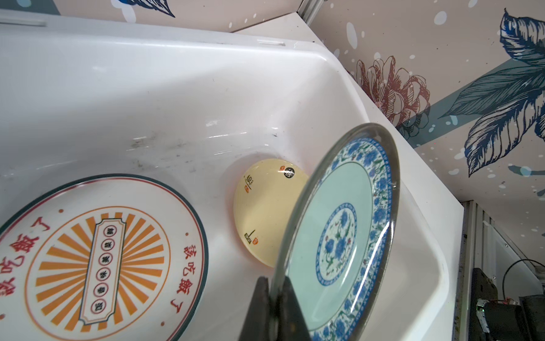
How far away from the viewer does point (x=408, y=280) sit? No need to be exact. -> The camera is separated from point (x=408, y=280) by 9 in.
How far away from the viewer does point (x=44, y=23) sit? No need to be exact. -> The camera is separated from point (x=44, y=23) by 5 in.
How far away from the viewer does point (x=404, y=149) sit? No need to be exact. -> The camera is separated from point (x=404, y=149) by 22 in.
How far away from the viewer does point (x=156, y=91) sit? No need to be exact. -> The camera is separated from point (x=156, y=91) by 8 in.
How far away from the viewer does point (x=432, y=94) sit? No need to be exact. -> The camera is separated from point (x=432, y=94) by 21 in.
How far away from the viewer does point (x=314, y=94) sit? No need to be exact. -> The camera is separated from point (x=314, y=94) by 12 in.
